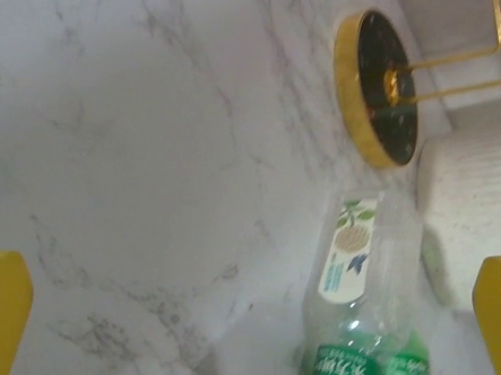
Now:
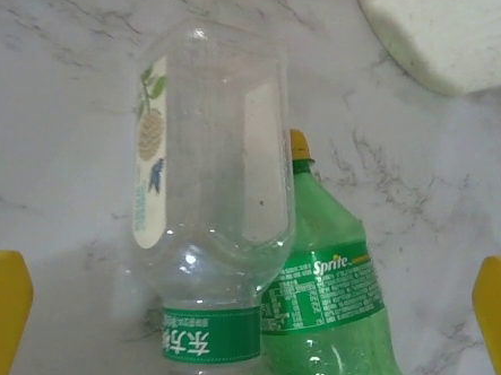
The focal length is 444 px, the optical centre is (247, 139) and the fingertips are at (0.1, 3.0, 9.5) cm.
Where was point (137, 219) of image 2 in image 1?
[328, 284]
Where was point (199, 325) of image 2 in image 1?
[360, 362]
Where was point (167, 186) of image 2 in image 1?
[367, 271]
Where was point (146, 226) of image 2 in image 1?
[339, 290]
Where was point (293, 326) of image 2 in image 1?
out of view
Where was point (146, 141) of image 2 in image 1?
[349, 241]
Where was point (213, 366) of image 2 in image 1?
out of view
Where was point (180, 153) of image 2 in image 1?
[375, 256]
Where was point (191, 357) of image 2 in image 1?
out of view
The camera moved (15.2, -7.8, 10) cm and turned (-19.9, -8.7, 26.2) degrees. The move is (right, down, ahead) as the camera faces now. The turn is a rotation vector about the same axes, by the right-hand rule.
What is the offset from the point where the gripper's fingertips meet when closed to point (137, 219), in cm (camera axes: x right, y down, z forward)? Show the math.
In image 1: (328, 284)
Lens distortion: small
Corrected for the turn = (328, 284) rotated by (19.9, 8.7, -26.2) degrees = (417, 67)
Disparity in x = 417 − 137 = 280 px
Pixels from centre = 417 − 247 = 170 px
Depth = (focal length × move right − pixels from centre × move ahead) / disparity = (444 × 15.2 − 170 × 10) / 280 = (6748.8 − 1700) / 280 = 5048.8 / 280 = 18.0 cm
Right of the camera = (x − centre x) × depth / focal length = (137 − 247) × 18.0 / 444 = -4.5 cm
Down from the camera = (y − centre y) × depth / focal length = (219 − 139) × 18.0 / 444 = 3.2 cm
Offset = (right, down, depth) − fingertips = (-4.5, 3.2, 18.0) − (0.1, 3.0, 9.5) = (-4.6, 0.2, 8.5) cm
Between the fingers? no
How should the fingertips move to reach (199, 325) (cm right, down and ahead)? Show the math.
In image 1: (360, 362)
Lens distortion: small
Corrected for the turn = (360, 362) rotated by (19.9, 8.7, -26.2) degrees = (473, 121)
Disparity in x = 473 − 199 = 274 px
Pixels from centre = 473 − 247 = 226 px
Depth = (focal length × move right − pixels from centre × move ahead) / disparity = (444 × 15.2 − 226 × 10) / 274 = (6748.8 − 2260) / 274 = 4488.8 / 274 = 16.4 cm
Right of the camera = (x − centre x) × depth / focal length = (199 − 247) × 16.4 / 444 = -1.8 cm
Down from the camera = (y − centre y) × depth / focal length = (325 − 139) × 16.4 / 444 = 6.9 cm
Offset = (right, down, depth) − fingertips = (-1.8, 6.9, 16.4) − (0.1, 3.0, 9.5) = (-1.9, 3.9, 6.9) cm
Between the fingers? no
